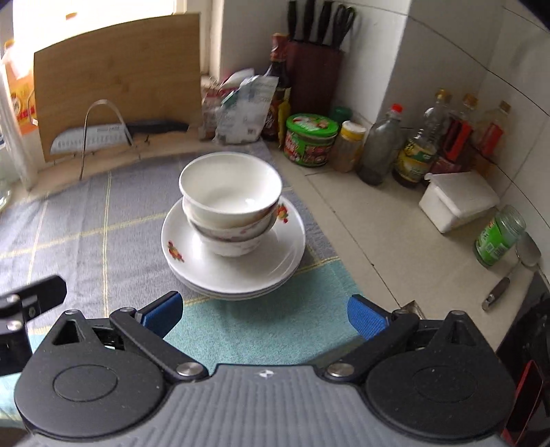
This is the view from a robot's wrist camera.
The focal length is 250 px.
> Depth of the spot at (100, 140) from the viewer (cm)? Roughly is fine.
~40 cm.
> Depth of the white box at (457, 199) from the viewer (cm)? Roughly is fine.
~38 cm.
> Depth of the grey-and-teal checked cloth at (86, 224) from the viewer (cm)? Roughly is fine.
~35 cm.
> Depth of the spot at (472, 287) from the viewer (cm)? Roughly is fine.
~35 cm.
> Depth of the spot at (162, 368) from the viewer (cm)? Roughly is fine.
~6 cm.
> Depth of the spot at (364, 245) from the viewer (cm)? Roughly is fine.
~39 cm.
